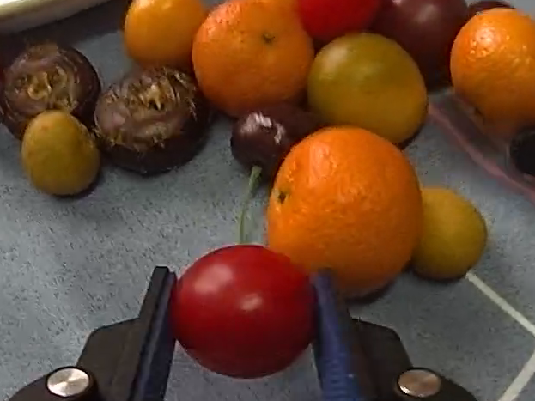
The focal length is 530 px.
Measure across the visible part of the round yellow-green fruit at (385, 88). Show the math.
Actual size ≈ 4.1 cm
Edges: (311, 67), (427, 101)
Apparent size = √((427 − 311)² + (101 − 67)²) = 121 px
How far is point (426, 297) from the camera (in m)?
0.144
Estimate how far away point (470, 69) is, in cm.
14.2
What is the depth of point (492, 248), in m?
0.151
